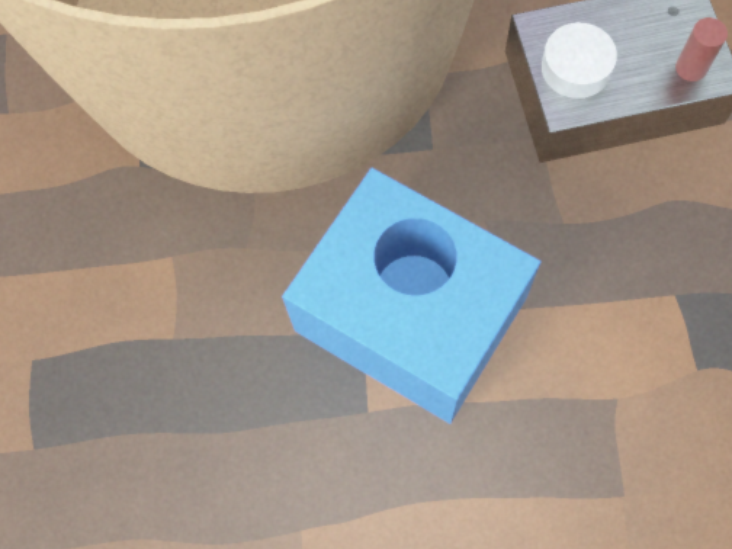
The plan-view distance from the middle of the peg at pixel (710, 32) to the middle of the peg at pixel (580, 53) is 5.2 centimetres.
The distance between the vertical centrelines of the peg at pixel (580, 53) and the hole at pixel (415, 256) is 12.3 centimetres.
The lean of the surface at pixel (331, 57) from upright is 6°.
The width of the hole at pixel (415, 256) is 3.3 centimetres.
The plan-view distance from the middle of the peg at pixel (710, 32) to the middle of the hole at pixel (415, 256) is 16.0 centimetres.
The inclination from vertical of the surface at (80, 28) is 4°.
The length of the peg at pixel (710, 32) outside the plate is 2.6 centimetres.
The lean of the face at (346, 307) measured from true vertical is 90°.
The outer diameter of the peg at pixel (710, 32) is 1.5 centimetres.
